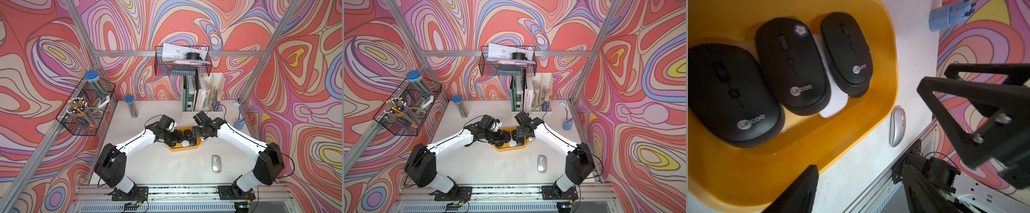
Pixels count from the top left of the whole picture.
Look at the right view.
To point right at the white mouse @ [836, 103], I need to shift 3.6 cm to the left and 0.7 cm up.
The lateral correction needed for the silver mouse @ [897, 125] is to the right.
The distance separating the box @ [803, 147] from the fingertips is 10.9 cm.
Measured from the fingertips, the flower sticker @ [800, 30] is 14.0 cm away.
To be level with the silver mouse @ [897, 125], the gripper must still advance 20.2 cm.
